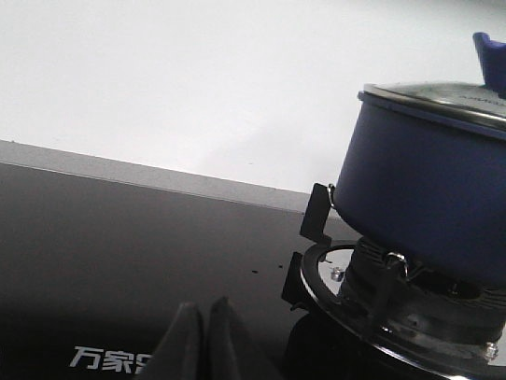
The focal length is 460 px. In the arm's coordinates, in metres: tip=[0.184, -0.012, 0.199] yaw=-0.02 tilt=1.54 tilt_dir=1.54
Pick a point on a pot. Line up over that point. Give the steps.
Pot: pixel (428, 183)
Spot straight below the gripper: below the image
Offset right in the image ≈ 0.131 m
Offset up in the image ≈ 0.156 m
Image right, in the arm's axes = (cos(yaw), sin(yaw)) = (cos(-0.02), sin(-0.02)) = (1.000, -0.020)
Image up, in the arm's axes = (-sin(yaw), cos(yaw)) = (0.020, 1.000)
Move = offset right × image right + offset up × image up = 0.131 × (1.000, -0.020) + 0.156 × (0.020, 1.000) = (0.134, 0.153) m
Target = tip + move = (0.184, -0.012) + (0.134, 0.153) = (0.318, 0.141) m
Distance to move = √(0.134² + 0.153²) = 0.203 m
Already lined up (within 0.02 m)? 0.203 ≥ 0.02, so no
